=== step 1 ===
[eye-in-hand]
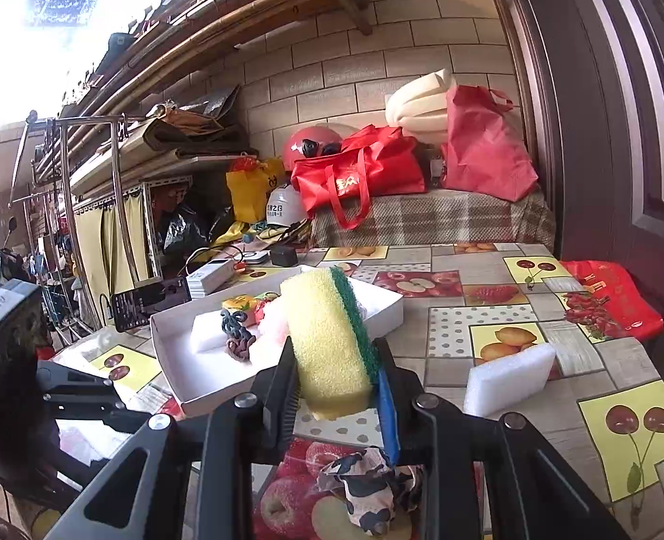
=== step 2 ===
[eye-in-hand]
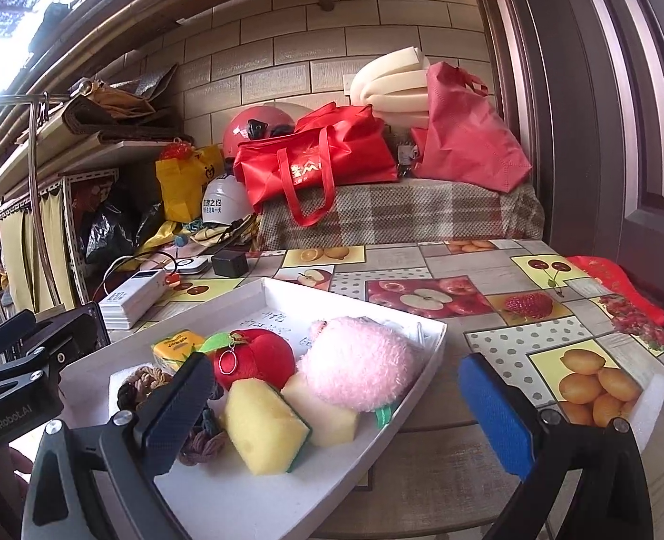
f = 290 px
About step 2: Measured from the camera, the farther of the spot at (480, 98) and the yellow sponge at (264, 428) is the spot at (480, 98).
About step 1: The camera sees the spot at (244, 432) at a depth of 67 mm.
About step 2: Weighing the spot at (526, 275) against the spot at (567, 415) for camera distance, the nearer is the spot at (567, 415).
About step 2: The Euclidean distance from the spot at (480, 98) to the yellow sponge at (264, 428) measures 796 mm.
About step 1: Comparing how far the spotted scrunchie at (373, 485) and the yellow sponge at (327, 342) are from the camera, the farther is the spotted scrunchie.
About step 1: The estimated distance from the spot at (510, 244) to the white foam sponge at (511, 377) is 522 mm.
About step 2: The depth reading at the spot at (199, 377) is 96 mm.
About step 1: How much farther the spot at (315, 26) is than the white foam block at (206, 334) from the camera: 625 mm.
